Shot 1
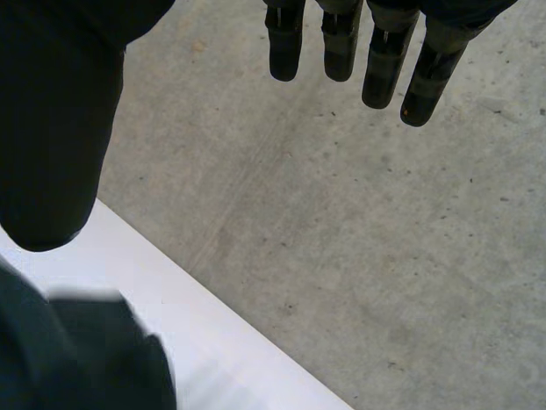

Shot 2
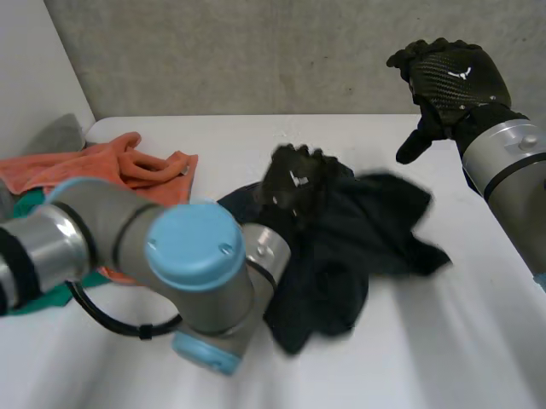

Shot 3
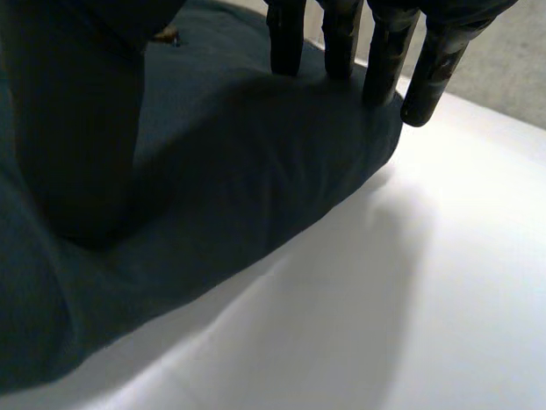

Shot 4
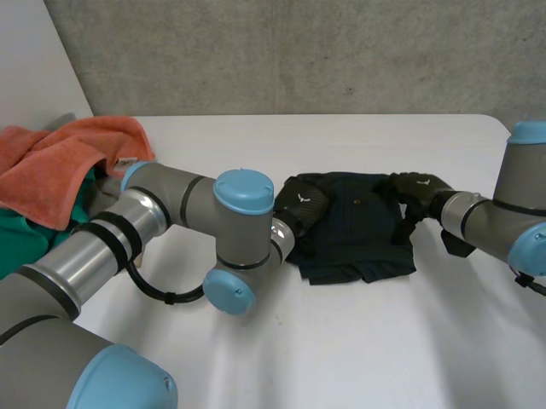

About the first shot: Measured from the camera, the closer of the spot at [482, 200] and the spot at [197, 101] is the spot at [482, 200].
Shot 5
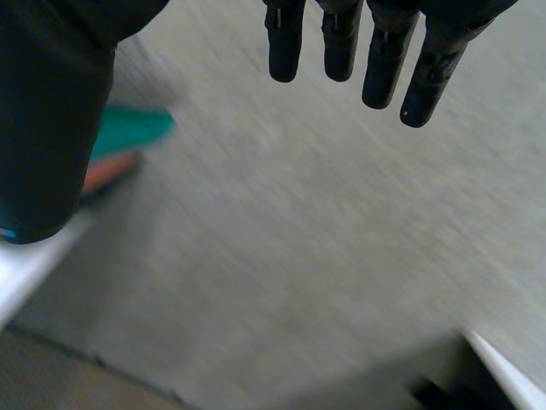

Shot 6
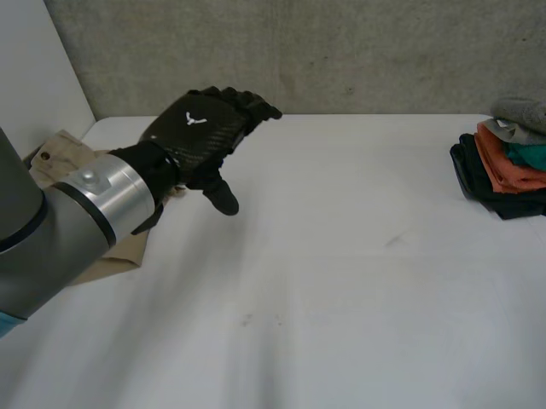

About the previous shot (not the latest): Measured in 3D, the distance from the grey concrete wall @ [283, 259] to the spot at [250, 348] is 30.0 cm.
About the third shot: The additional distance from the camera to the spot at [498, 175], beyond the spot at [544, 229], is 5.6 cm.
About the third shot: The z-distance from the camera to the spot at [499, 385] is 12.8 cm.
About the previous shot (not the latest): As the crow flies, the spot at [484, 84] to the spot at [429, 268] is 42.9 cm.
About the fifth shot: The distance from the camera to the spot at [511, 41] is 63.7 cm.
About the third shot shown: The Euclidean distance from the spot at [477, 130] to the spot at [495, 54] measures 16.2 cm.
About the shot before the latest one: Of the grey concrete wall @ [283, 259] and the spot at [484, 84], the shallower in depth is the spot at [484, 84].
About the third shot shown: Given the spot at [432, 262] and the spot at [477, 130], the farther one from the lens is the spot at [477, 130].
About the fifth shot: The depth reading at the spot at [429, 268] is 84.3 cm.
